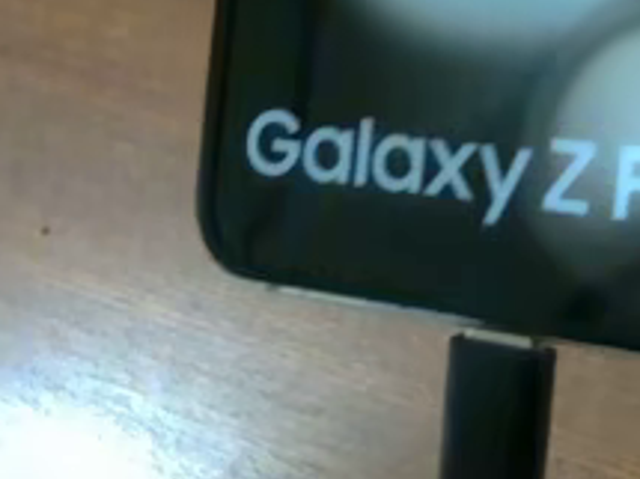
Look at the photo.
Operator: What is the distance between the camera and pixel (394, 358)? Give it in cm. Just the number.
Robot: 32.9
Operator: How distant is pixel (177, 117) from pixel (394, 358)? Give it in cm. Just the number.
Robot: 13.3
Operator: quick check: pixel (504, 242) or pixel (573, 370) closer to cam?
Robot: pixel (504, 242)
